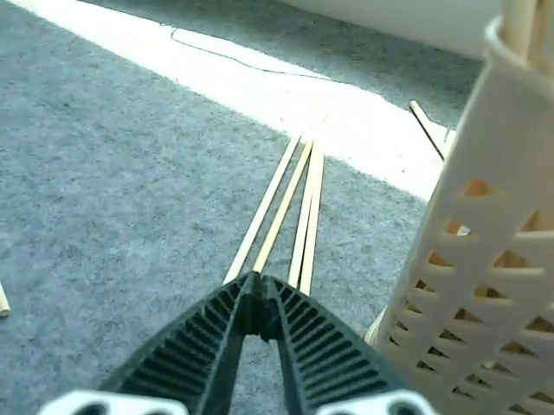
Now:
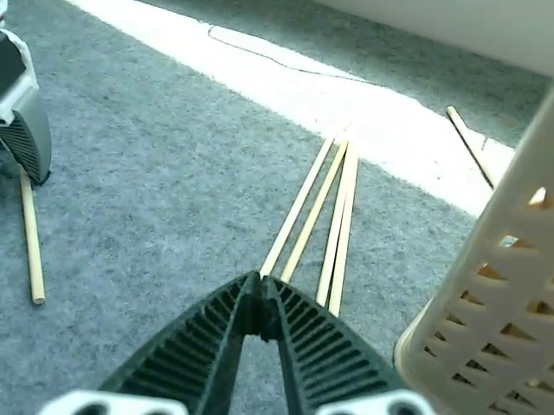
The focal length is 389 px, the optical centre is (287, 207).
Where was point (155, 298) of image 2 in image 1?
[120, 304]
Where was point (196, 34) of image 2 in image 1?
[159, 37]
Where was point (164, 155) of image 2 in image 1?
[127, 160]
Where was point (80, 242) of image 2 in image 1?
[41, 253]
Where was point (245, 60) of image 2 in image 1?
[209, 62]
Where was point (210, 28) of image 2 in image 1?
[173, 30]
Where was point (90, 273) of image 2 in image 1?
[52, 284]
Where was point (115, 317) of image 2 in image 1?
[79, 327]
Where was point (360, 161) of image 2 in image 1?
[326, 158]
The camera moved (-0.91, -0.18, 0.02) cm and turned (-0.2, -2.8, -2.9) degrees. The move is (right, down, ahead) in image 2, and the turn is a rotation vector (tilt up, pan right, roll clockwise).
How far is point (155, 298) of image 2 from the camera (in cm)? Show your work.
In image 1: (120, 304)
Lens distortion: small
Without the rotation = (120, 304) rotated by (0.2, 2.8, 2.9) degrees = (138, 293)
Parallax in x = 138 - 155 = -17 px
Pixels from centre = 138 - 287 = -149 px
Depth = (focal length × move right - pixels from centre × move ahead) / parallax = (389 × (-0.91) - (-149) × 0.02) / (-17) = (-353.99 - (-2.98)) / (-17) = -351.01 / (-17) = 20.6 cm
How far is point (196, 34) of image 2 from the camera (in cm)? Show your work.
In image 1: (159, 37)
Lens distortion: small
Without the rotation = (159, 37) rotated by (0.2, 2.8, 2.9) degrees = (188, 32)
Parallax in x = 188 - 196 = -8 px, too small to triangulate
Estimated depth ≈ 41.8 cm
